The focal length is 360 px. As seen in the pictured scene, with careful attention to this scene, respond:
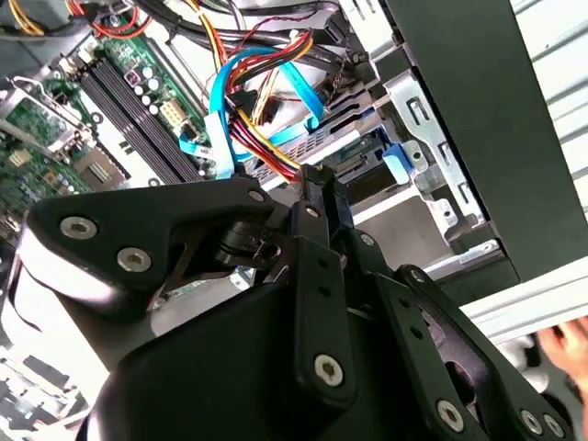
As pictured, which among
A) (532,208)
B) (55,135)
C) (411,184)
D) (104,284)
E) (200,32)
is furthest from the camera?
(55,135)

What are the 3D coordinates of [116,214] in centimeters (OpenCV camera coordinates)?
(-3.8, -0.1, 7.8)

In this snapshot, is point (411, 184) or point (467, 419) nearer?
point (467, 419)

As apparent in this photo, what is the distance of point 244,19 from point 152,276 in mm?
259

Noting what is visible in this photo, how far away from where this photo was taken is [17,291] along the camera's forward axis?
2.86 inches

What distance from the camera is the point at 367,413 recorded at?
69 mm

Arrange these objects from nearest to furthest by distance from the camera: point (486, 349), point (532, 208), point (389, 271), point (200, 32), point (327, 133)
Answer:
point (486, 349) → point (389, 271) → point (532, 208) → point (327, 133) → point (200, 32)

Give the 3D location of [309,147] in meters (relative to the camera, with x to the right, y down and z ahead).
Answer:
(0.009, -0.041, 0.208)

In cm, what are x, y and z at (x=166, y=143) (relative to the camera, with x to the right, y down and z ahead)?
(-11.2, -6.7, 32.2)

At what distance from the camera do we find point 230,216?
102 millimetres

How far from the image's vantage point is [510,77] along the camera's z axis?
0.14 meters

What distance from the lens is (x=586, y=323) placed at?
1.369ft

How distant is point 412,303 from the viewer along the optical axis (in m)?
0.10

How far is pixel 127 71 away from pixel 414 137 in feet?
0.81

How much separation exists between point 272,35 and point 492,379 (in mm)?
221

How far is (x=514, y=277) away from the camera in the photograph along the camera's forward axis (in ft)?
0.59

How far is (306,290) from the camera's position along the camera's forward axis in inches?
3.18

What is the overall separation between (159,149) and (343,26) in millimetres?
192

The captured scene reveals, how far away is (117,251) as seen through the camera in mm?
70

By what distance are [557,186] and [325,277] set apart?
127 mm

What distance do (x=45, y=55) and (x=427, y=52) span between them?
0.32m

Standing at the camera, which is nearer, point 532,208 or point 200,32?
point 532,208

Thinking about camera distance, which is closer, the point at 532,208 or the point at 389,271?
the point at 389,271
